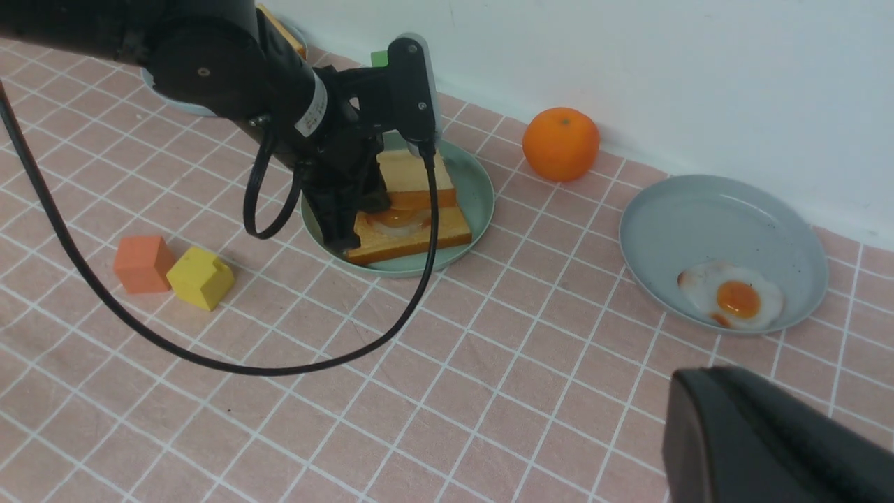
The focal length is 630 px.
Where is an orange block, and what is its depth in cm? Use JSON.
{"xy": [144, 257], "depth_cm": 54.4}
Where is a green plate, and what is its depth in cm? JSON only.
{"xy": [466, 172], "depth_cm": 66.3}
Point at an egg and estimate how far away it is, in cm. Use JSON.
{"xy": [734, 295], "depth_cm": 56.8}
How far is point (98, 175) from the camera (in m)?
0.661
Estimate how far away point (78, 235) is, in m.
0.609
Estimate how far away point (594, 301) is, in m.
0.572
